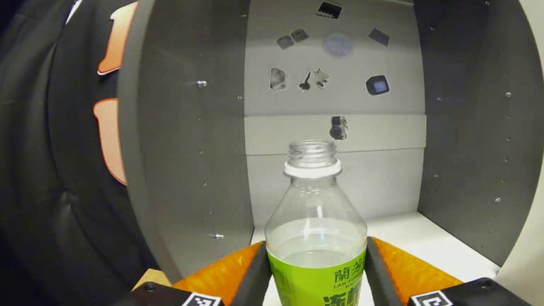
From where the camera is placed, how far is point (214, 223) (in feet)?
0.74

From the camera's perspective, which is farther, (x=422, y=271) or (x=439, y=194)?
(x=439, y=194)

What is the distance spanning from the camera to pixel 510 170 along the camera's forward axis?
16.5 centimetres

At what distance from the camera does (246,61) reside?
0.40 meters

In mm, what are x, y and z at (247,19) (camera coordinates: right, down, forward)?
(-62, -292, 373)

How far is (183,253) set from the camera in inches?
5.89

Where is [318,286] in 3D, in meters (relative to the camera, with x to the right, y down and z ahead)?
(0.022, 0.086, 0.106)

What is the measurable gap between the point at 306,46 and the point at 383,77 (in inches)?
6.41

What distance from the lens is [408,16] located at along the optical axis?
0.34 metres

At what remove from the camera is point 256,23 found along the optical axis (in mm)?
380

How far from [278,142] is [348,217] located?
289mm

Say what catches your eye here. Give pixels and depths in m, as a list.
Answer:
- pale cabinet floor (430,244): 0.276 m
- bottle (316,244): 0.108 m

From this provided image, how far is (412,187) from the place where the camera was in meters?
0.39

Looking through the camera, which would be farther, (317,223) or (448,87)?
(448,87)

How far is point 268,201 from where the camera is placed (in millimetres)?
423

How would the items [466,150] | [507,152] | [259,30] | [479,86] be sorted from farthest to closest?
[259,30]
[466,150]
[479,86]
[507,152]

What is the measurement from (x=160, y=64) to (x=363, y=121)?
345 mm

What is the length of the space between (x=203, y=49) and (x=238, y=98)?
16.4 centimetres
